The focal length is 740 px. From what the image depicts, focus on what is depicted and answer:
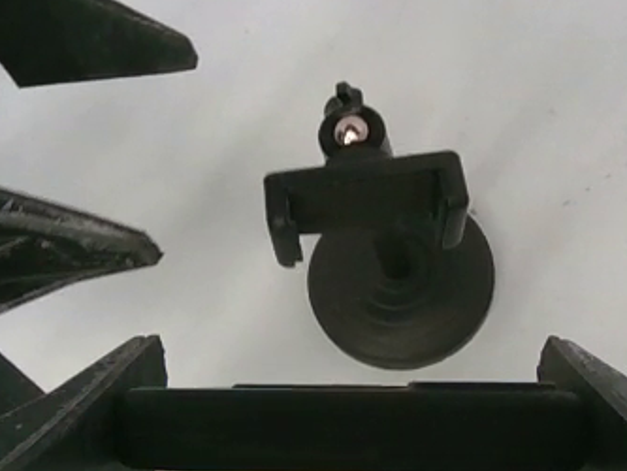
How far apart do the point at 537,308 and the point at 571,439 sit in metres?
0.332

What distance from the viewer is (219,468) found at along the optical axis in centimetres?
10.9

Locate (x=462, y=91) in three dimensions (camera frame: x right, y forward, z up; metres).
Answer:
(0.100, 0.496, 0.097)

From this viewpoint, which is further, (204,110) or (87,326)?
(204,110)

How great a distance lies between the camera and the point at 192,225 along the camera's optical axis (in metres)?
0.500

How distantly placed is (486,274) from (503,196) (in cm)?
5.8

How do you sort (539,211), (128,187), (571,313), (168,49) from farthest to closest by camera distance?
(128,187)
(539,211)
(571,313)
(168,49)

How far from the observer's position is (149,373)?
0.134 meters

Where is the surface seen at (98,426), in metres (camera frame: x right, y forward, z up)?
(-0.031, 0.107, -0.028)

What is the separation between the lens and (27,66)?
289mm

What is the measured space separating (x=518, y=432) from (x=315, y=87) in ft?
1.445

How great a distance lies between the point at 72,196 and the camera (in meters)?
0.532

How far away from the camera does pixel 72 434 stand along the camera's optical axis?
0.321 feet

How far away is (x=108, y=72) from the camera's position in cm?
28.9

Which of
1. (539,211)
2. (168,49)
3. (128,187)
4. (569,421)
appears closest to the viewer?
(569,421)

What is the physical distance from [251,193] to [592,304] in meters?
0.230

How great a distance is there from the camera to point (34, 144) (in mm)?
558

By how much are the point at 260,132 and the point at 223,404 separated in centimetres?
42.2

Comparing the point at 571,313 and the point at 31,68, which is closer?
the point at 31,68

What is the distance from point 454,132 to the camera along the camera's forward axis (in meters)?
0.484

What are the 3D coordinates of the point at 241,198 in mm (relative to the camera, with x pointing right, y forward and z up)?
(-47, 500, 24)

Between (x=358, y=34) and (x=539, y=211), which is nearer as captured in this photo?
(x=539, y=211)

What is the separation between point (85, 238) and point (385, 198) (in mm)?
111
